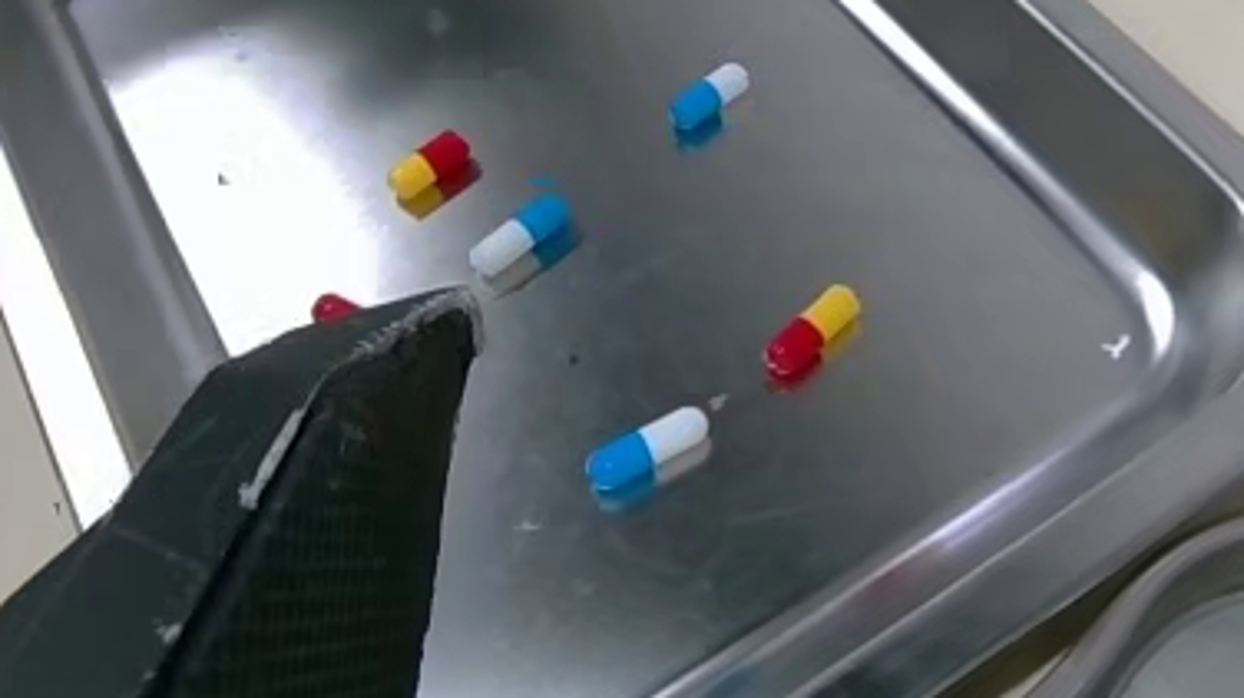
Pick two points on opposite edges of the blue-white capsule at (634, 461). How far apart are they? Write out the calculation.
True size ≈ 2.3 cm
Edge pixels: (590, 483), (705, 426)
Apparent size = √((705 - 590)² + (483 - 426)²) = 128 px
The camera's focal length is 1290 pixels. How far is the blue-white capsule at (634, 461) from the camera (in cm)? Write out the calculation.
Distance from the camera = focal length × true size / apparent size = 1290 × 2.3 / 128 = 23.2 cm
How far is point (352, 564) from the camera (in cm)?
7.5
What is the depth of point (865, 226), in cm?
26.5
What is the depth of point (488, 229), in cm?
26.4
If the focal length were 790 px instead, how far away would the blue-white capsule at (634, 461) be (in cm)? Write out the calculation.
Distance from the camera = focal length × true size / apparent size = 790 × 2.3 / 128 = 14.2 cm
